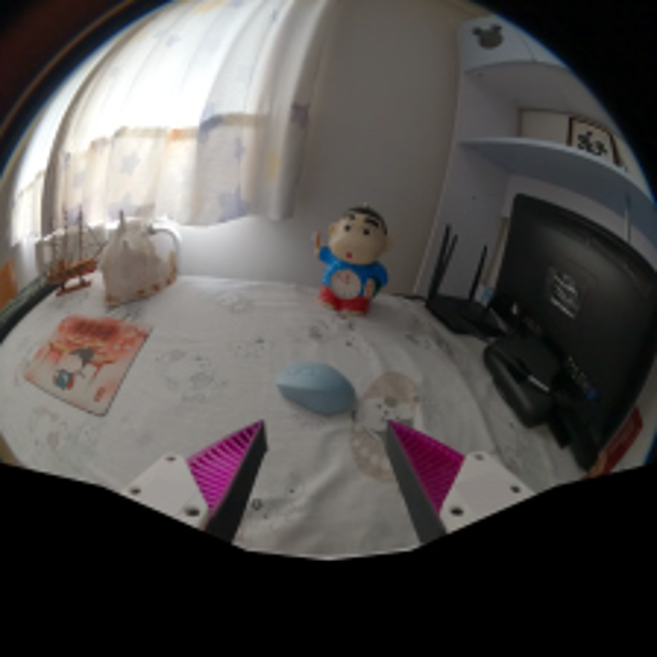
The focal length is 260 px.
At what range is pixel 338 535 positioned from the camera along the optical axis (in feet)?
0.58

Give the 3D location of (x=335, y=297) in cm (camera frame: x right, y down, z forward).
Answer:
(1.4, -6.2, 52.9)

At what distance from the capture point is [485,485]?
6.9 centimetres

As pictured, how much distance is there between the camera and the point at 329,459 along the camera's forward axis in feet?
0.83

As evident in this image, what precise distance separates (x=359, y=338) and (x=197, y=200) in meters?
0.54

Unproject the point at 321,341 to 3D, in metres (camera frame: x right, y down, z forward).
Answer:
(-0.013, 0.024, 0.436)

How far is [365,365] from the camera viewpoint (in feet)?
1.33

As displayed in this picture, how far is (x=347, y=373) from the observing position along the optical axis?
380 millimetres

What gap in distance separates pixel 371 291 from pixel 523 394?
0.36 meters

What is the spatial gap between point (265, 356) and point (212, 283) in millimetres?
288

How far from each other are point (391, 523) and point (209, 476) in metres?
0.20

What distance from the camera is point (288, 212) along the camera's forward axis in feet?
2.17

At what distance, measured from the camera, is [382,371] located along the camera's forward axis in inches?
15.72

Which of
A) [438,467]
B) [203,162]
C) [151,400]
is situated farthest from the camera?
[203,162]

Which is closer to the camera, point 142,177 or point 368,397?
point 368,397

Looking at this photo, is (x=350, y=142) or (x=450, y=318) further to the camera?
(x=350, y=142)

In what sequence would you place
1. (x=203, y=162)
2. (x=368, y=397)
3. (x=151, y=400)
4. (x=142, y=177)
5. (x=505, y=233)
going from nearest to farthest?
(x=151, y=400)
(x=368, y=397)
(x=203, y=162)
(x=142, y=177)
(x=505, y=233)

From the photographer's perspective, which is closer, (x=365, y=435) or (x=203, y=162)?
(x=365, y=435)

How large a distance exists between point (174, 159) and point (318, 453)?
30.69 inches

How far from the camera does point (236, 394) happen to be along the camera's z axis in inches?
11.97

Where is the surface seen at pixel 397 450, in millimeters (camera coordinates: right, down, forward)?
(35, 62, 117)

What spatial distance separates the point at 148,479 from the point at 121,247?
1.574ft

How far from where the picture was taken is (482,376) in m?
0.43
